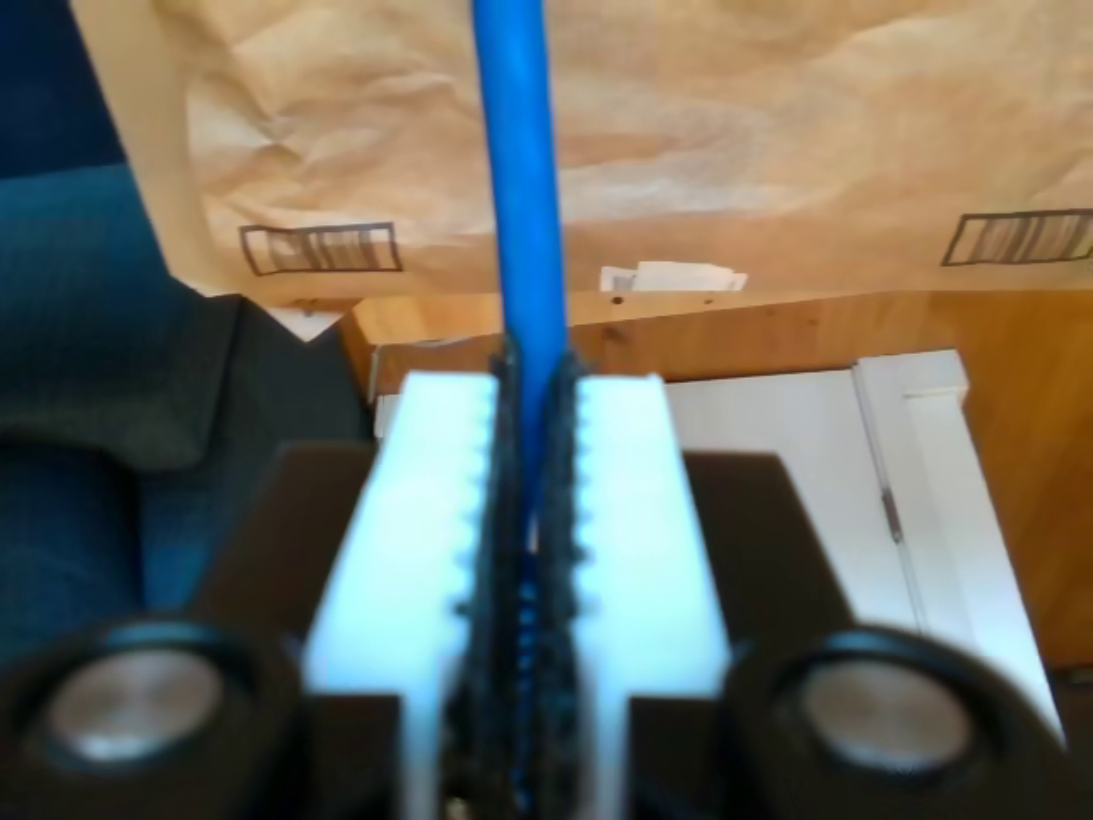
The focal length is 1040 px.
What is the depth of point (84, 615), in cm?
98.0
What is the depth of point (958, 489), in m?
1.94
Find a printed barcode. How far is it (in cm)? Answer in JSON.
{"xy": [328, 248], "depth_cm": 51.1}
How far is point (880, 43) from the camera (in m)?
0.48
